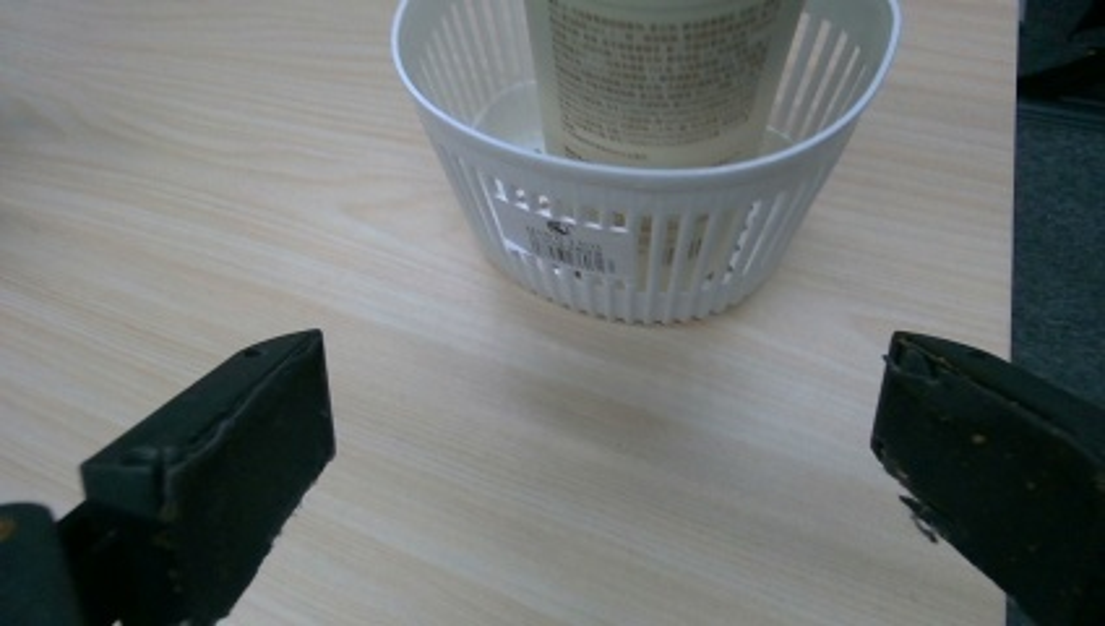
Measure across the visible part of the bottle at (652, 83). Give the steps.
True size ≈ 7.6 cm
Edge pixels: (538, 83), (777, 83)
Size in pixels = 777 - 538 = 239 px
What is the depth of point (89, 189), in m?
0.32
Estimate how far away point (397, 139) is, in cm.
31.2
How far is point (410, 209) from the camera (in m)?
0.29
